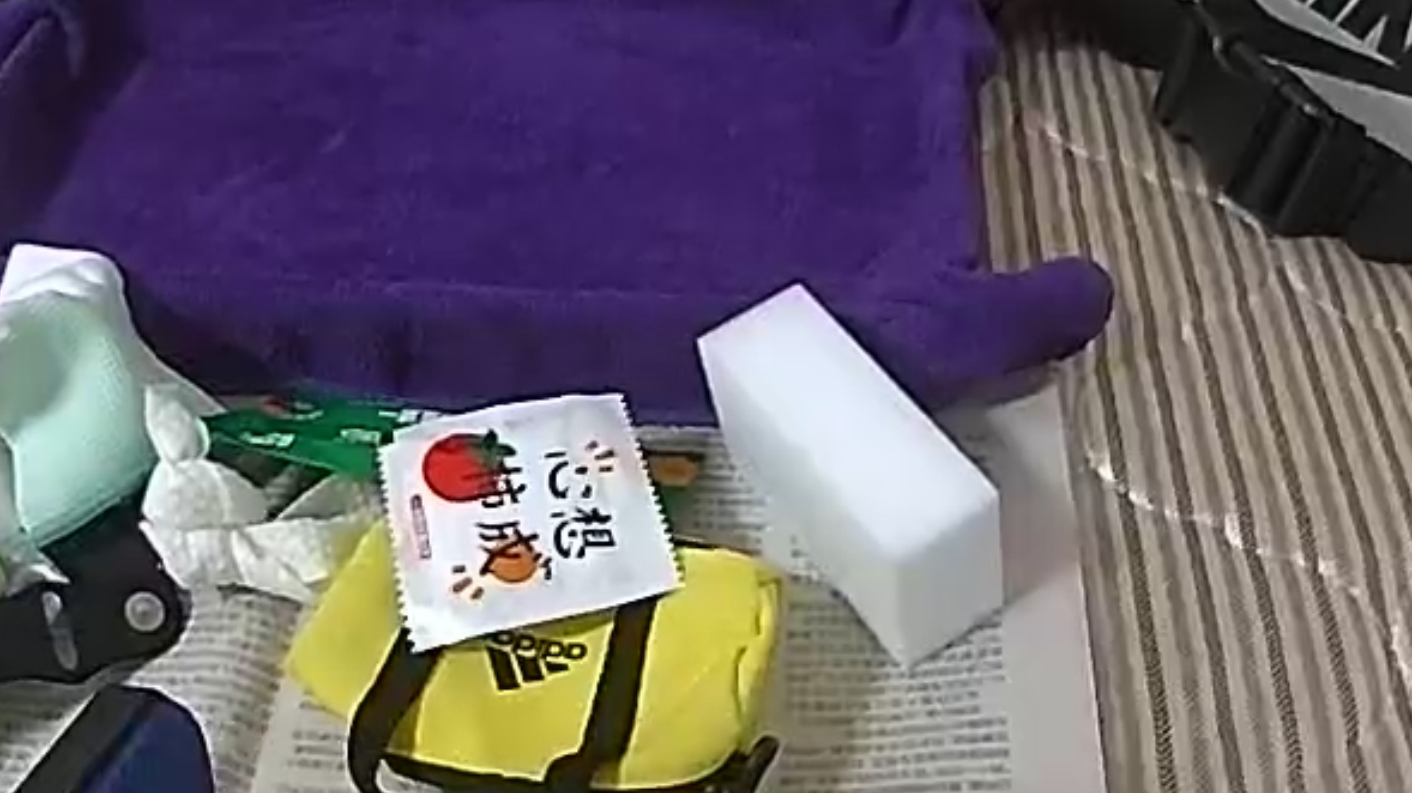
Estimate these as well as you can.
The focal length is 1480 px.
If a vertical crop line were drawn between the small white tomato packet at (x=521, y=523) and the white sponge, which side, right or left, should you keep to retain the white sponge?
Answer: right
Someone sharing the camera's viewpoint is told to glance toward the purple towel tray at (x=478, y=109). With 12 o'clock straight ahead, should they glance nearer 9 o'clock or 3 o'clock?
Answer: 9 o'clock
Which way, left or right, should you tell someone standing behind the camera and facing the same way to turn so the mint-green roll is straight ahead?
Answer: left
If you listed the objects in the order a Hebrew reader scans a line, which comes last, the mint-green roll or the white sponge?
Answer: the mint-green roll
